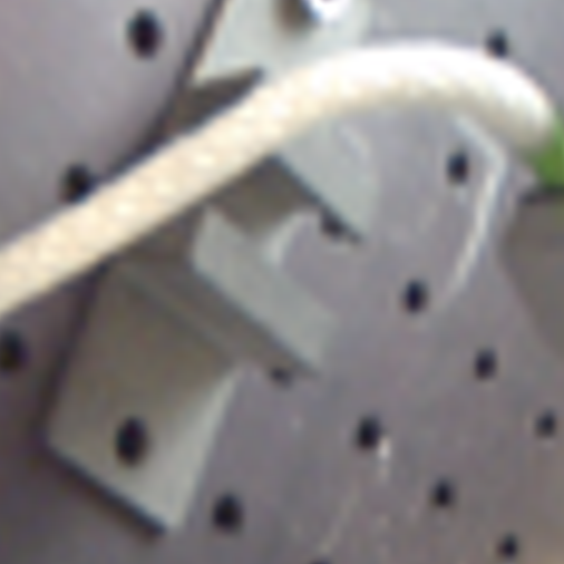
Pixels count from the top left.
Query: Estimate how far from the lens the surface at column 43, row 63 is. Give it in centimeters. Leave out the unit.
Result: 17.2
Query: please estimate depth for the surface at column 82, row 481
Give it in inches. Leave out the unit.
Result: 7.0
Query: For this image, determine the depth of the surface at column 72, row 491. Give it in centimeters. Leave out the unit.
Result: 17.8
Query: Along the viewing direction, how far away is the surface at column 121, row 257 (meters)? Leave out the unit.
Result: 0.176
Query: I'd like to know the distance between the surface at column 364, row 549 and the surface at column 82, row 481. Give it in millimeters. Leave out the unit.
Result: 66
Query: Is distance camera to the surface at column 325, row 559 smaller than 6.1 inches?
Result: No.
